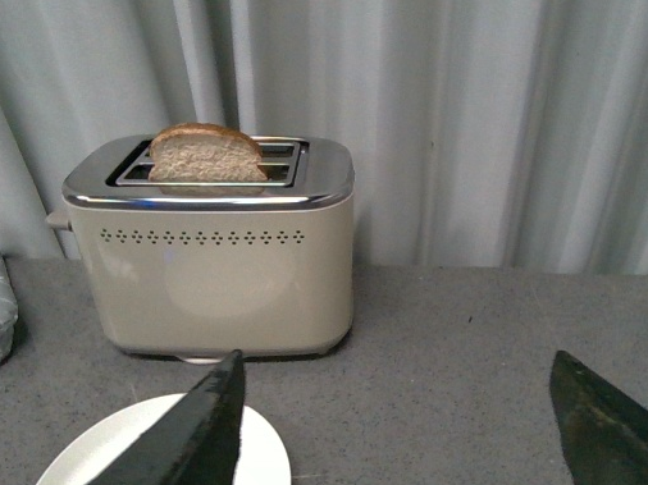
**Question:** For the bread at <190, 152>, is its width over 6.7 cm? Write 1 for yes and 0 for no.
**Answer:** 0

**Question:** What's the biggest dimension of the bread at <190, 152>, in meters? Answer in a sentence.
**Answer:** At its longest, the bread at <190, 152> measures roughly 0.10 m.

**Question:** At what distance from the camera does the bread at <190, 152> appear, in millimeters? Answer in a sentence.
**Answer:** The bread at <190, 152> sits 427 mm from the camera.

